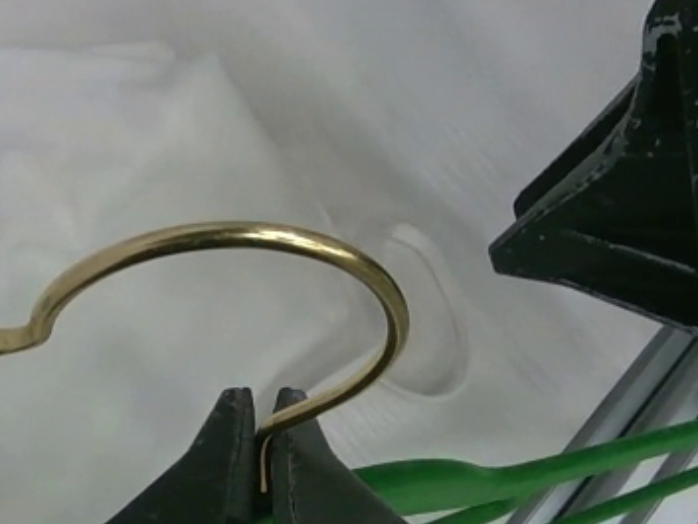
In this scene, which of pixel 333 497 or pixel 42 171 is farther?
pixel 42 171

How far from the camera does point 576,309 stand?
35.6 cm

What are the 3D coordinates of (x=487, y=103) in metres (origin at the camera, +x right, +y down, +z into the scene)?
(0.062, -0.071, 0.364)

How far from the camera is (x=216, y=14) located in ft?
1.050

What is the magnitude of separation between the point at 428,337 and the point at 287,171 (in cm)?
8.9

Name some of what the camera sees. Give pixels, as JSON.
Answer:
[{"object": "stiff green hanger", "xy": [546, 471]}]

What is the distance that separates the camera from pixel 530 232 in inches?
10.32

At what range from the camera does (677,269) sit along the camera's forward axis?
0.239 metres

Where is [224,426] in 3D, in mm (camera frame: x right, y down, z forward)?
(-20, 26, 119)

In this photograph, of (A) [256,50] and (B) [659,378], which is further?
(B) [659,378]

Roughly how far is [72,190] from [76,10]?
0.244 ft

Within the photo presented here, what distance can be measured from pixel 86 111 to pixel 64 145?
0.015 meters

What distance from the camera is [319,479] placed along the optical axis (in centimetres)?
9.7

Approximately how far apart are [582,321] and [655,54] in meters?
0.185

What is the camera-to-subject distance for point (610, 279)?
0.851ft

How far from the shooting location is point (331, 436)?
29.5 cm

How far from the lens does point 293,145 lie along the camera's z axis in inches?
12.55

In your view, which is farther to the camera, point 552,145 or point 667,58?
point 552,145
